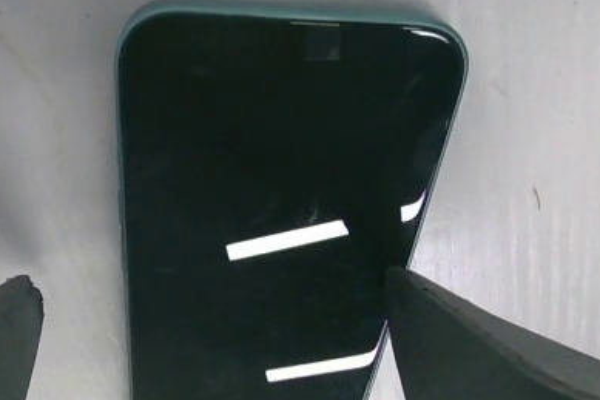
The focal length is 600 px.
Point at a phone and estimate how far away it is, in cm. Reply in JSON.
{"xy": [286, 127], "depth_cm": 12.9}
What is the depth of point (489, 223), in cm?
15.2
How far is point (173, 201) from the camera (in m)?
0.14
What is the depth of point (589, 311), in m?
0.17
